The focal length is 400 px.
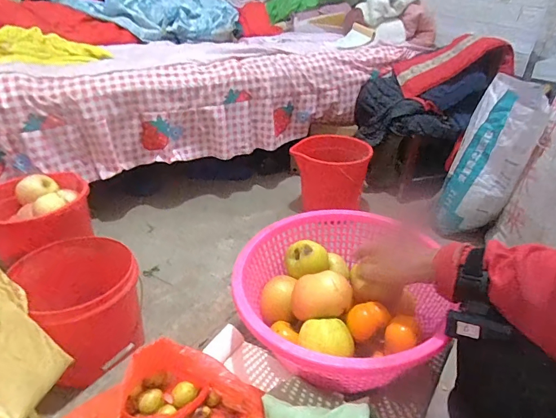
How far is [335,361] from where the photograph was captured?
430mm

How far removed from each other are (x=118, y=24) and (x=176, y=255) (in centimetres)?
112.5

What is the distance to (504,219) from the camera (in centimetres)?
119.8

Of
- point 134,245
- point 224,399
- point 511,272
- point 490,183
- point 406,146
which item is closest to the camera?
point 511,272

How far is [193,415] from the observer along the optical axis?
1.562ft

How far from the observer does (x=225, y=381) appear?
49.3cm

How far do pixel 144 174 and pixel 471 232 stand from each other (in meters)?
1.261

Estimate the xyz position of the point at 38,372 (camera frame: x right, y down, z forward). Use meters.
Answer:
(-0.355, 0.243, 0.631)

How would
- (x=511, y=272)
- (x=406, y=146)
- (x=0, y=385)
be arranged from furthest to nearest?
(x=406, y=146) → (x=0, y=385) → (x=511, y=272)

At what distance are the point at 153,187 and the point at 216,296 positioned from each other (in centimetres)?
107.2

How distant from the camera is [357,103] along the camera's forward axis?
1.639m

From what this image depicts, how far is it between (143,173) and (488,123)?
4.187ft

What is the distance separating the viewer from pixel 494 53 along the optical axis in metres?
1.344

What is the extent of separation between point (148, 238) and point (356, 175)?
2.424ft

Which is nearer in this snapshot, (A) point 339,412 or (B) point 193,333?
(A) point 339,412

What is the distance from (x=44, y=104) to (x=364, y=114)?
3.631 ft

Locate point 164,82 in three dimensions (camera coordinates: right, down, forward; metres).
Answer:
(-0.377, -0.428, 1.396)

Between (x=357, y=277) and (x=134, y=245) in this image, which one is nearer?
(x=357, y=277)

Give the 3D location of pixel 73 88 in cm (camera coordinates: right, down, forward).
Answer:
(-62.5, -36.8, 129.8)

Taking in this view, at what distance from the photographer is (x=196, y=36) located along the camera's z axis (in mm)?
1856

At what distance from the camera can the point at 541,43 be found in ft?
4.539

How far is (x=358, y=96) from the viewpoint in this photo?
5.351ft

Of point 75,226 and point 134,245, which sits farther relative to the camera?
point 134,245
